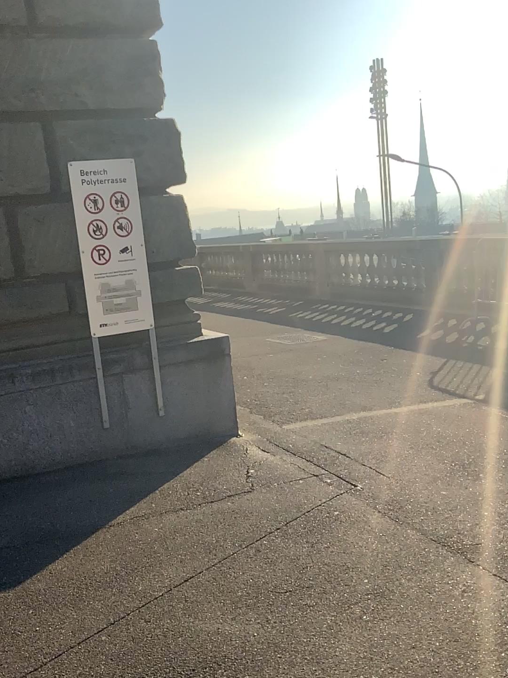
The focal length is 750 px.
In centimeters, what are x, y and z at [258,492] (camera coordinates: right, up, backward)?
(2, -86, -422)

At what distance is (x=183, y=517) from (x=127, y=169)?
2209 millimetres

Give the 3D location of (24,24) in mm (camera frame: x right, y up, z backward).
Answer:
(-1421, 1946, -4597)

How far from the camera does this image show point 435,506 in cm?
392

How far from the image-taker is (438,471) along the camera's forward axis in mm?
4462

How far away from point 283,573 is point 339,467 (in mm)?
1419

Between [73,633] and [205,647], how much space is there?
525mm

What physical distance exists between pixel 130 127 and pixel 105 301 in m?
1.15

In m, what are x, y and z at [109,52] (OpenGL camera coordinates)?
(-0.93, 1.84, -4.79)

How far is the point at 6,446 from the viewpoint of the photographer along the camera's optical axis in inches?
183

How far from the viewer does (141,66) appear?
16.1 ft

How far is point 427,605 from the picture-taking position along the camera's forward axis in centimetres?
293

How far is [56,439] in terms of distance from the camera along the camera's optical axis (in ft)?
15.8

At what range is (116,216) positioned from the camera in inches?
188

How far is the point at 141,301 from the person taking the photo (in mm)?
4857

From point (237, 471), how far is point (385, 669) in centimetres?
214

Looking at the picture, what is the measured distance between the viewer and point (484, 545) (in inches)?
128

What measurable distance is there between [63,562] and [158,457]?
1514 mm
